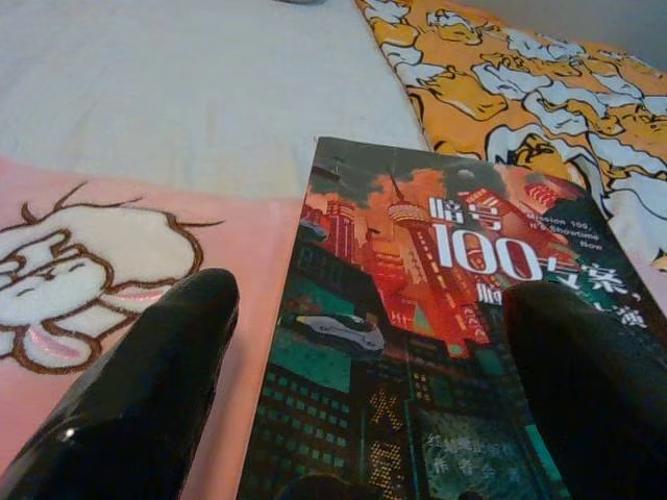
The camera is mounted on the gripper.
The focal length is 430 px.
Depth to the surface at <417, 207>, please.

19.0 cm

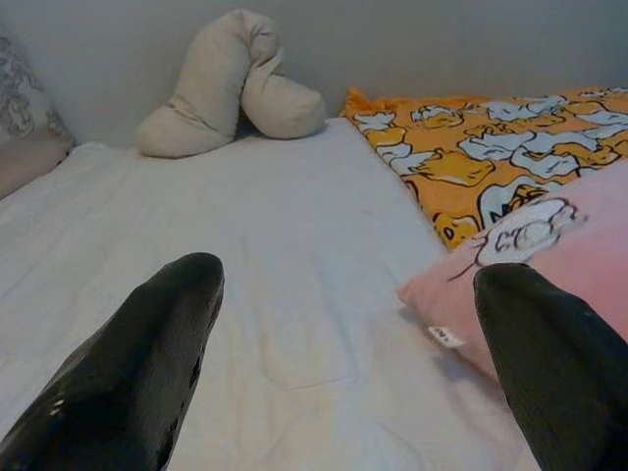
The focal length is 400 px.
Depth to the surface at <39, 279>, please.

54.7 cm

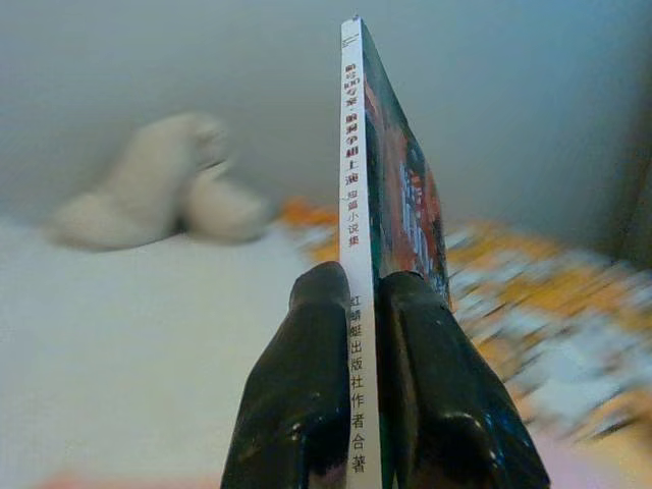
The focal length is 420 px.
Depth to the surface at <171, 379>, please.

53.3 cm

